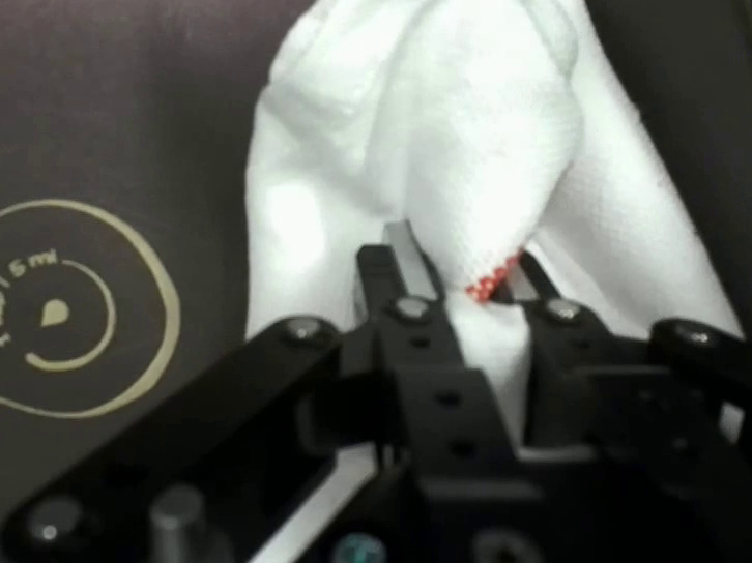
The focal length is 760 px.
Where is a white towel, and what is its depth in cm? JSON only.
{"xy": [447, 116], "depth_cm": 14.2}
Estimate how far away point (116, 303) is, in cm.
18.9
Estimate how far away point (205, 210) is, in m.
0.184
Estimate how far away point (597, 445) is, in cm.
9.5
